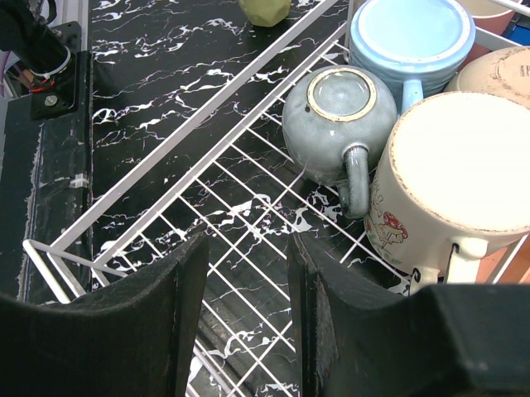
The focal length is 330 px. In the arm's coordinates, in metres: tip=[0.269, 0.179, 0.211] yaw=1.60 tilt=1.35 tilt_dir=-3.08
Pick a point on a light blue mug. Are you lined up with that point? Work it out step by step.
Light blue mug: pixel (412, 43)
Spot straight below the gripper: (279, 305)
Error right in the picture ≈ 0.127 m
Error up in the picture ≈ 0.182 m
Picture right, in the arm's axes = (cos(yaw), sin(yaw)) = (cos(1.60), sin(1.60)) = (-0.029, 1.000)
Picture up, in the arm's axes = (-sin(yaw), cos(yaw)) = (-1.000, -0.029)
Move = error right · picture right + error up · picture up = 0.127 · (-0.029, 1.000) + 0.182 · (-1.000, -0.029) = (-0.186, 0.122) m
Goal = tip + move = (0.269, 0.179) + (-0.186, 0.122) = (0.083, 0.301) m
Length of the move = √((-0.186)² + 0.122²) = 0.222 m
Lined up (within 0.02 m)? 0.222 ≥ 0.02, so no
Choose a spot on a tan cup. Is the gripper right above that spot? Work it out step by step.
Tan cup: pixel (492, 16)
Spot straight below the gripper: (279, 305)
Error right in the picture ≈ 0.217 m
Error up in the picture ≈ 0.235 m
Picture right, in the arm's axes = (cos(yaw), sin(yaw)) = (cos(1.60), sin(1.60)) = (-0.029, 1.000)
Picture up, in the arm's axes = (-sin(yaw), cos(yaw)) = (-1.000, -0.029)
Move = error right · picture right + error up · picture up = 0.217 · (-0.029, 1.000) + 0.235 · (-1.000, -0.029) = (-0.241, 0.210) m
Goal = tip + move = (0.269, 0.179) + (-0.241, 0.210) = (0.028, 0.389) m
Length of the move = √((-0.241)² + 0.210²) = 0.320 m
Lined up (within 0.02 m)? 0.320 ≥ 0.02, so no
